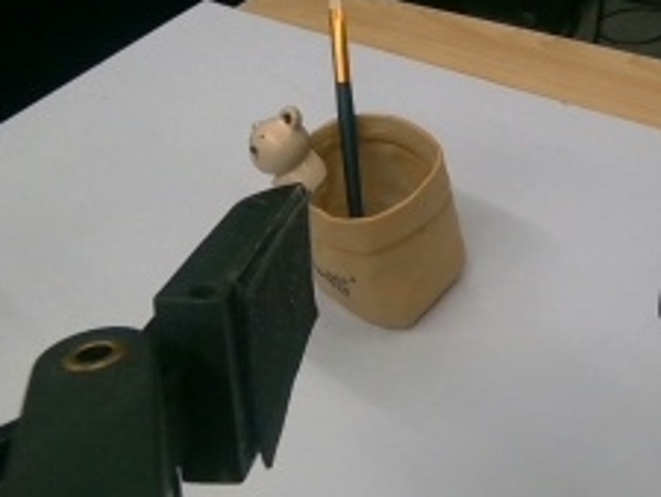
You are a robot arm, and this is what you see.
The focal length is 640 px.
Prompt: What's the camera's distance to pixel column 362, row 142 in centimeters? A rough figure will do. Don't use digits.
Response: thirty-two centimetres

Prompt: Where along the depth axis is the pot @ column 386, row 251, counting from the camera in centimeters? A rough figure will do. Don't use digits.
Response: twenty-seven centimetres

Prompt: what depth is the brush @ column 342, row 113 at
Report lengths in centimeters. A rough figure will do. Don't use digits.
Response: thirty centimetres

Prompt: I'd like the distance from the camera to pixel column 559, row 95. Report lengths in centimeters. A rough figure will do. Don't use digits.
Response: forty-three centimetres

